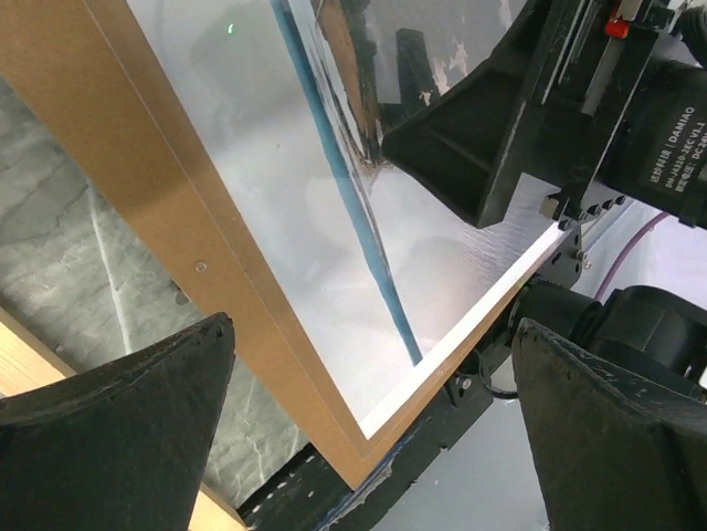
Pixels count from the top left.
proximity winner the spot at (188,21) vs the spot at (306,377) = spot at (188,21)
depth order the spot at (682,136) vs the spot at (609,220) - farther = spot at (609,220)
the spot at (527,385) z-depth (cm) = 13
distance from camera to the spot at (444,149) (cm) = 21
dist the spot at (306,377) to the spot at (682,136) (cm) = 21
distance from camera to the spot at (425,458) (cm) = 39
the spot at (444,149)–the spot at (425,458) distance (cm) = 28
